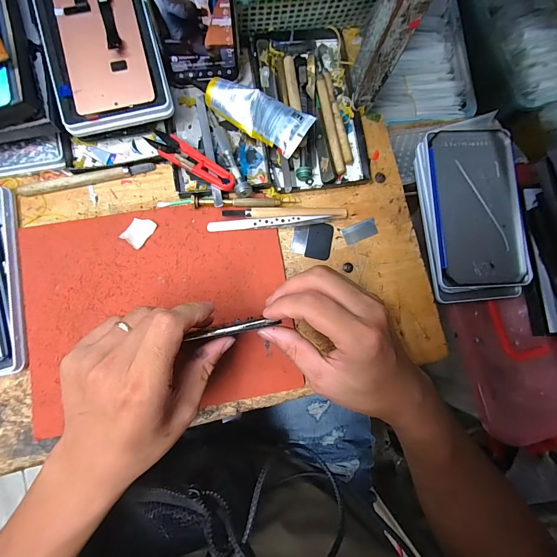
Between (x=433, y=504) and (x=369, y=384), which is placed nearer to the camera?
(x=369, y=384)

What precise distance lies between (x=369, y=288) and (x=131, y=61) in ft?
1.05

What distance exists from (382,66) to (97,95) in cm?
27.0

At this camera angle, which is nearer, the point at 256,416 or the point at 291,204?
the point at 291,204

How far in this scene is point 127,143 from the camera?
0.34m

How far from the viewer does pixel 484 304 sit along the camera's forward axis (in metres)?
0.38

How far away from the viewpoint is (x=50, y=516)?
212 millimetres

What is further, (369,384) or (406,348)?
(406,348)

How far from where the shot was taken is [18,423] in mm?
299

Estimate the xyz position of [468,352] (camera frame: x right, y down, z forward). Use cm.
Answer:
(22.0, 8.6, 37.3)

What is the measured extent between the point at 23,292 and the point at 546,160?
0.54 m

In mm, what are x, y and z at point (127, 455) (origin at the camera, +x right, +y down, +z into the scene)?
(-98, 114, 208)

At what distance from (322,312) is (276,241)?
0.14 m

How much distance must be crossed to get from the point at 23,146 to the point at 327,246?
317 millimetres

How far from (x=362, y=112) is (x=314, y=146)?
79mm

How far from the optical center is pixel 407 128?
1.499ft

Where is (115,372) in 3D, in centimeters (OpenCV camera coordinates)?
(-10.0, 5.7, 19.6)

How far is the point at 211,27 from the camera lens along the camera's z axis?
0.30m

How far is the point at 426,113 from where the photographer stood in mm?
472

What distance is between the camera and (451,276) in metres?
0.35

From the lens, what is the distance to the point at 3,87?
0.27 m

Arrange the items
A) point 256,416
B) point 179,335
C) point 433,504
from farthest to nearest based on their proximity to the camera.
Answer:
point 256,416
point 433,504
point 179,335

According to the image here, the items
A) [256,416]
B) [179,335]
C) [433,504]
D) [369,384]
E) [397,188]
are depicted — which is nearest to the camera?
[179,335]
